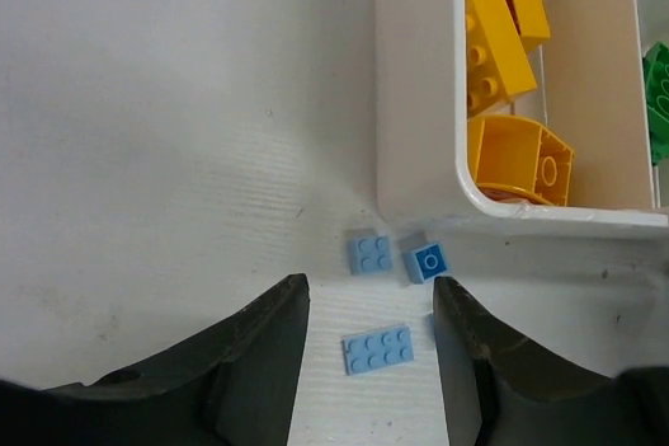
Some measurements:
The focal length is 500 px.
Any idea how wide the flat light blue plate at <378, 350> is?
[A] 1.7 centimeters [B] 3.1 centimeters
[A] 1.7 centimeters
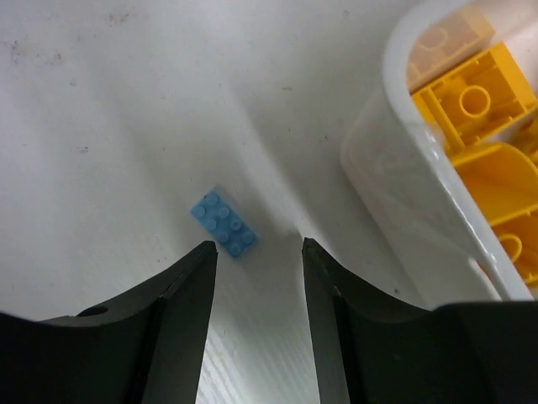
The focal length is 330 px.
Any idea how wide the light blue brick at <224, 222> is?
1.5 centimeters
